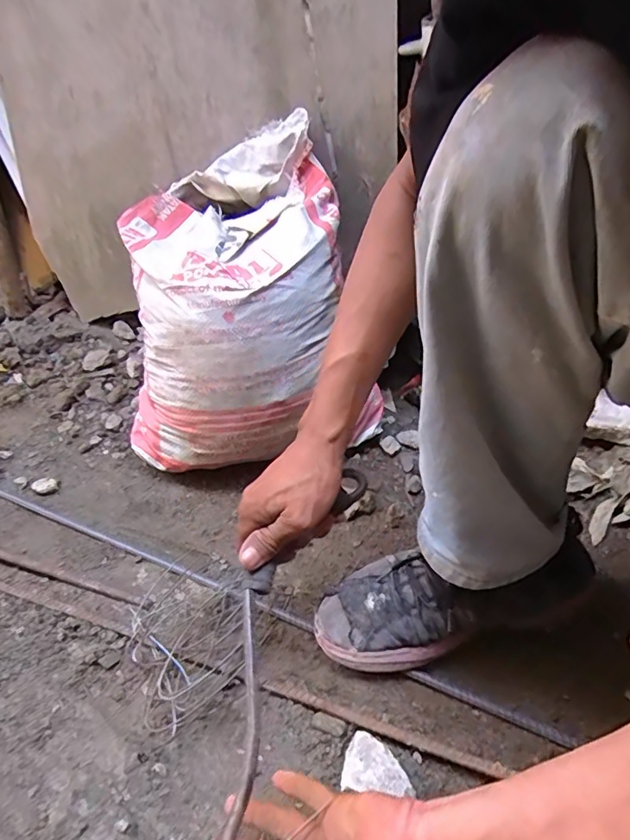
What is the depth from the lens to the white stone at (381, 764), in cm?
41.3
